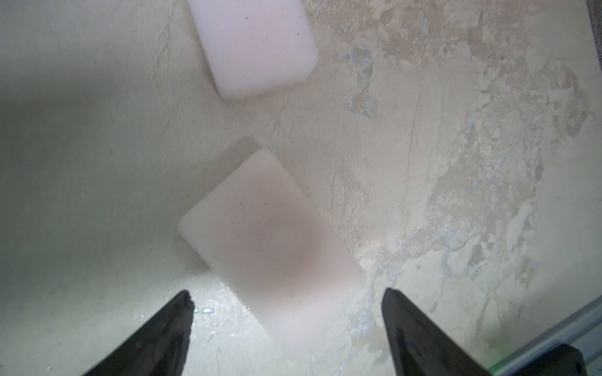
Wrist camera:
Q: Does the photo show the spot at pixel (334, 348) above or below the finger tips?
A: The spot at pixel (334, 348) appears below the finger tips in the photo.
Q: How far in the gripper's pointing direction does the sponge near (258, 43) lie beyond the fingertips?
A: 8.5 cm or so.
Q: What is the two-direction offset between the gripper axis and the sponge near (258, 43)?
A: I'd say 2.0 cm to the left and 10.1 cm up.
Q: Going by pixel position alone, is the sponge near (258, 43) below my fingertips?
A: No.
